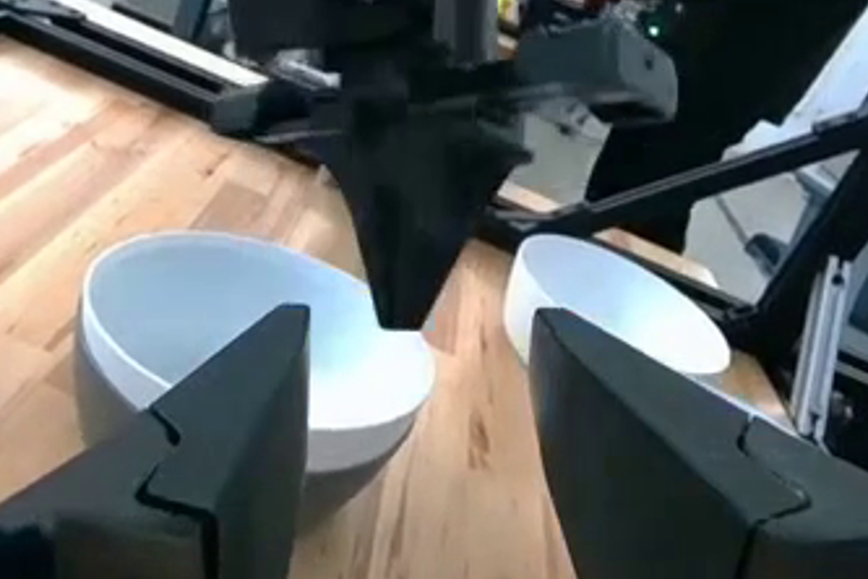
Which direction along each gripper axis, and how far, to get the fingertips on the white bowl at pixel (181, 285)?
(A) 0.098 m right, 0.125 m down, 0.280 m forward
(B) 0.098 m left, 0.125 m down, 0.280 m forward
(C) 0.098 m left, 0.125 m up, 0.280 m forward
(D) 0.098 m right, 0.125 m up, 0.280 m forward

(B) 0.098 m left, 0.125 m down, 0.280 m forward

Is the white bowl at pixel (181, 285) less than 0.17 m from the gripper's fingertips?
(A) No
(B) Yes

(A) No

